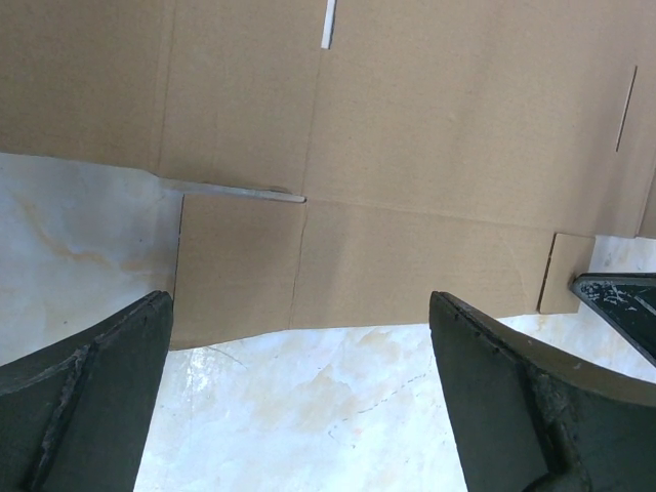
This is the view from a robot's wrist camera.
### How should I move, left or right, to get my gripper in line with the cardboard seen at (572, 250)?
Right

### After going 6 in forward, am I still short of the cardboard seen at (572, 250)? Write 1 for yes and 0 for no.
0

